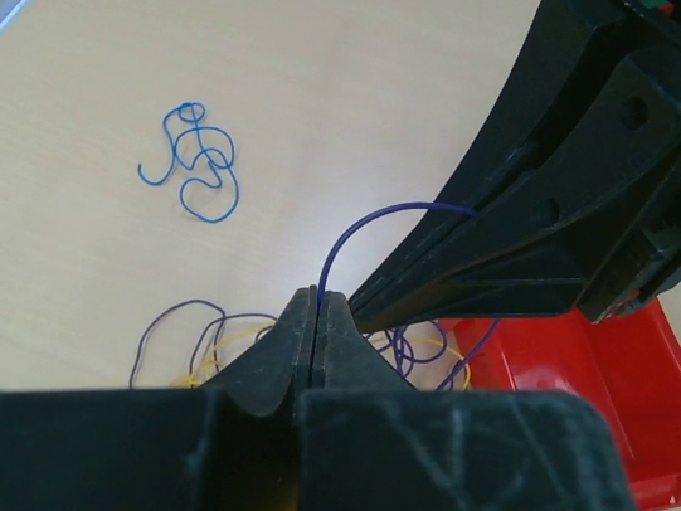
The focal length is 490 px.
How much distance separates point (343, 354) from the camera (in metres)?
0.093

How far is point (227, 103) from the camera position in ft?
1.419

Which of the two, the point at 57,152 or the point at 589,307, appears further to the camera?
the point at 57,152

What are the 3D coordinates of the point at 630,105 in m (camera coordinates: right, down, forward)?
(0.063, -0.033, 0.106)

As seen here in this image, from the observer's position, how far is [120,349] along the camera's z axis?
34.7 cm

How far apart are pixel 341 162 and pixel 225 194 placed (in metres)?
0.100

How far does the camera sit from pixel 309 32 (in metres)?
0.471

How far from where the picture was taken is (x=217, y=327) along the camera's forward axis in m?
0.358

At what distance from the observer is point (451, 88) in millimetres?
457

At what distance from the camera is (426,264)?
155 millimetres

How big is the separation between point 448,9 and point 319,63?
155mm

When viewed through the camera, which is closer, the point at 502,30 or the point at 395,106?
the point at 395,106

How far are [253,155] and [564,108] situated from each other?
31.7cm

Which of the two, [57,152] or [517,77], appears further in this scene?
[57,152]

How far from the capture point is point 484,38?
0.485m

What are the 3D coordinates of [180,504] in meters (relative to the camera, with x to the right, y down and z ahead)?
(-0.010, 0.016, 0.032)

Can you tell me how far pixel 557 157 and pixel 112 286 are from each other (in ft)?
1.086
